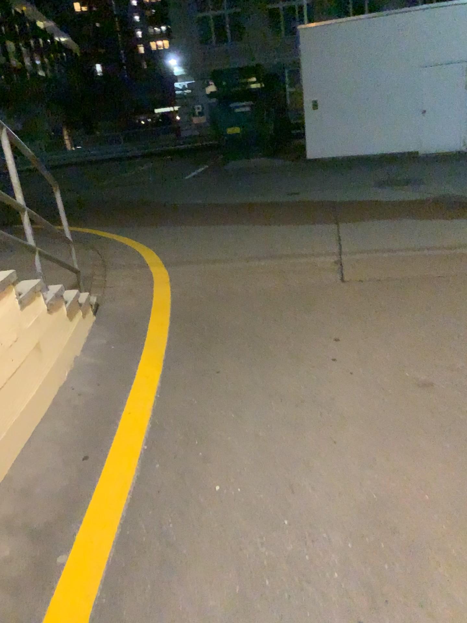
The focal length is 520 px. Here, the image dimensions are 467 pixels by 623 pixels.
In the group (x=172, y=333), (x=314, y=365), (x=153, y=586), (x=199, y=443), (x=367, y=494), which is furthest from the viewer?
(x=172, y=333)

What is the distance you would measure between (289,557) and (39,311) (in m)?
1.84

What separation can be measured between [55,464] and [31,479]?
0.12 m

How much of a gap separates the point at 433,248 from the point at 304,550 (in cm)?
376

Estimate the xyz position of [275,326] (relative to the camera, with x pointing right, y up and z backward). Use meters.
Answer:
(0.29, -0.15, -3.55)

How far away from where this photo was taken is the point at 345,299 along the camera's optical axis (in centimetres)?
388

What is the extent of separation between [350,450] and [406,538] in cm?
50

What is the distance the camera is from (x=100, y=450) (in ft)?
7.93

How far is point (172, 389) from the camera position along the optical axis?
9.50ft

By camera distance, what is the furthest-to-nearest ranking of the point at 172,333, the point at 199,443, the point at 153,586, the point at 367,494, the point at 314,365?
the point at 172,333 → the point at 314,365 → the point at 199,443 → the point at 367,494 → the point at 153,586

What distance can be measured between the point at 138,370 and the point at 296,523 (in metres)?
1.57

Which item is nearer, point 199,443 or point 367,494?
point 367,494

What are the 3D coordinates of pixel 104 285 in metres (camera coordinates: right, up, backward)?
(-1.21, 0.19, -4.90)

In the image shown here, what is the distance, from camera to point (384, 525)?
5.96ft

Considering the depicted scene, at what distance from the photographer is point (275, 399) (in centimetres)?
268

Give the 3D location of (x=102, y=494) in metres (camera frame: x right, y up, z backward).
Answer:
(-0.54, -0.78, -2.13)

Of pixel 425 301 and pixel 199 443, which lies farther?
pixel 425 301

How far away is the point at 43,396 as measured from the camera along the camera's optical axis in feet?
9.00

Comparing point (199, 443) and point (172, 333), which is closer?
point (199, 443)

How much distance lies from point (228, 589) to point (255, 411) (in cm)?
103

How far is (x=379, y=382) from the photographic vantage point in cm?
272

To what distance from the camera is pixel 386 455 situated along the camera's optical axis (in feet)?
7.11

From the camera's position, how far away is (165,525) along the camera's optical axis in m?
1.93
